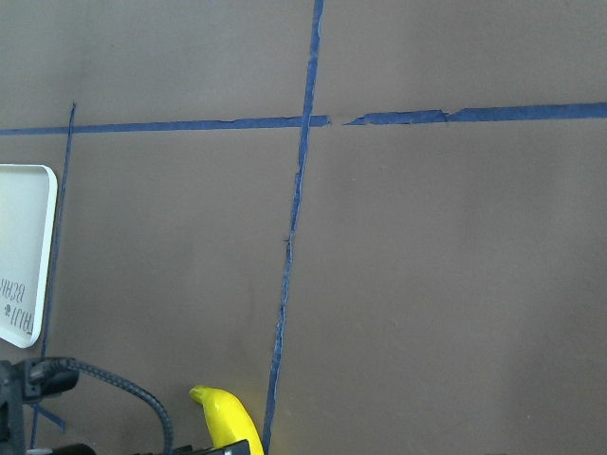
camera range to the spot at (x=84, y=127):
604mm
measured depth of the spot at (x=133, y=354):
519mm
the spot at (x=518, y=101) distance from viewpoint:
310mm
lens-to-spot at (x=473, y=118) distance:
326mm
